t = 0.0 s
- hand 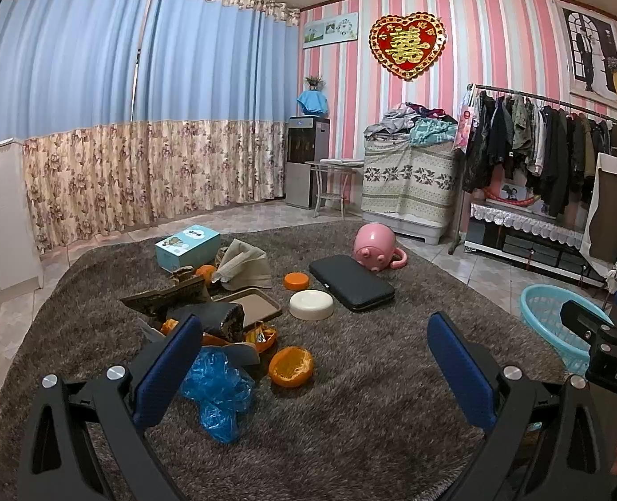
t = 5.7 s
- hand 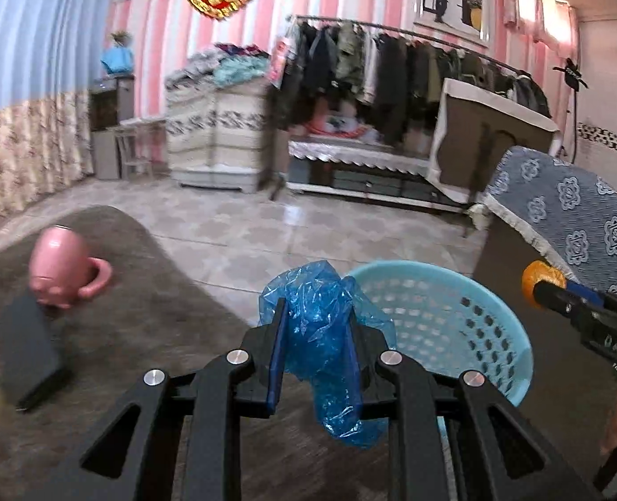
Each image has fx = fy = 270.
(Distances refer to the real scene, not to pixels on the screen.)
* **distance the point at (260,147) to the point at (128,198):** 1075 mm
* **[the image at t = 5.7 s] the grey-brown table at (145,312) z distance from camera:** 228 mm
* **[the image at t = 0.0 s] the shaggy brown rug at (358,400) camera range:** 229 mm
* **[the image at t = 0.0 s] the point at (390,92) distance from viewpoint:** 2290 mm
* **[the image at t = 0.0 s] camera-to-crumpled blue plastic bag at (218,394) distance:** 195 mm
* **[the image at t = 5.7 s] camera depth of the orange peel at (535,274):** 163 mm
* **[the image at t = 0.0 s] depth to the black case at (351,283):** 415 mm
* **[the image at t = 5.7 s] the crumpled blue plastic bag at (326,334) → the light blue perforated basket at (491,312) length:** 309 mm
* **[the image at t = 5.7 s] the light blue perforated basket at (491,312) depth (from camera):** 301 mm
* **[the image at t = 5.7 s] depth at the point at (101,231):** 324 mm
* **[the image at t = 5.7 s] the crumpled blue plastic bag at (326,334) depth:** 108 mm
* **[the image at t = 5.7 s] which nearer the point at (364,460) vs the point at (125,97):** The point at (364,460)
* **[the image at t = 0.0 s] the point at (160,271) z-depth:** 435 mm
